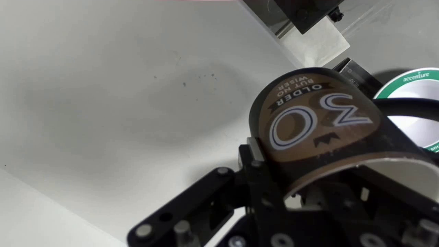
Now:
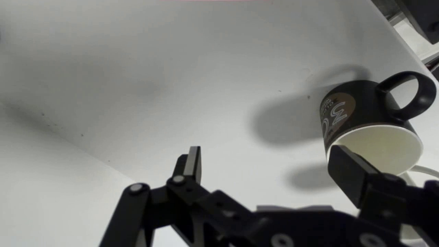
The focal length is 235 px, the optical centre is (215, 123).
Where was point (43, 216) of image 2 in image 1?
out of view
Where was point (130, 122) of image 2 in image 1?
[16, 114]
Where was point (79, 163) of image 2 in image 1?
out of view
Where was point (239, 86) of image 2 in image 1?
[115, 70]
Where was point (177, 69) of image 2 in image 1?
[49, 49]
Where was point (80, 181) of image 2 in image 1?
out of view
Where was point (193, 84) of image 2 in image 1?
[69, 67]
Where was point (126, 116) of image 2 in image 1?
[10, 106]
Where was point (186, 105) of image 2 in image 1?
[68, 93]
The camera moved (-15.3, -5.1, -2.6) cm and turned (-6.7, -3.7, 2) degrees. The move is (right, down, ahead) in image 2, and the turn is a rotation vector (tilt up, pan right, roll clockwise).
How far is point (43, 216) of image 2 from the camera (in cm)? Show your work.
In image 1: out of view, so can't triangulate
Estimated depth: about 44.5 cm
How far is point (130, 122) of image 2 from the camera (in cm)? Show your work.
In image 1: (16, 114)
Lens distortion: small
Corrected for the turn = (16, 114) rotated by (6.7, 3.7, -2) degrees = (38, 94)
Shift in x = 38 - 130 = -92 px
Pixels from centre = 38 - 215 = -177 px
Depth = (focal length * move right - pixels from centre * move ahead) / shift = (235 * (-15.3) - (-177) * (-2.6)) / (-92) = (-3595.5 - 460.2) / (-92) = -4055.7 / (-92) = 44.1 cm
